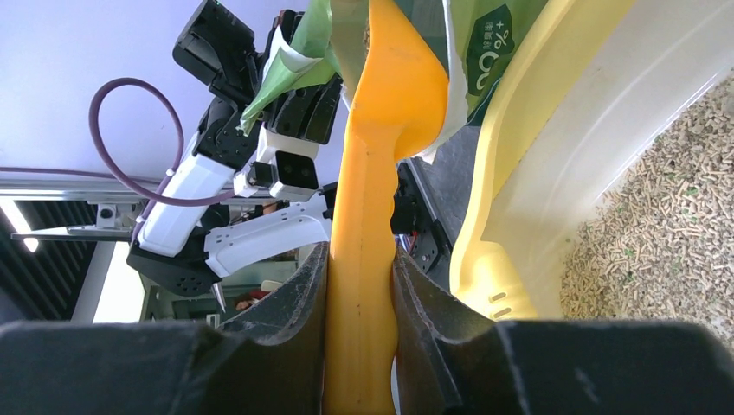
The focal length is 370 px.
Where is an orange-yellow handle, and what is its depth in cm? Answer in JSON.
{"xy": [360, 315], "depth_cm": 10.9}
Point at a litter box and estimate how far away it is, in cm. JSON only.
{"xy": [618, 60], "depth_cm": 24.1}
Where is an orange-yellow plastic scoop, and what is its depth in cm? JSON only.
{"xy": [398, 104], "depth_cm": 16.7}
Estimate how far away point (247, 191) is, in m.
0.353
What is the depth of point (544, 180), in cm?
29.2
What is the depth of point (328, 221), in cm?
54.5
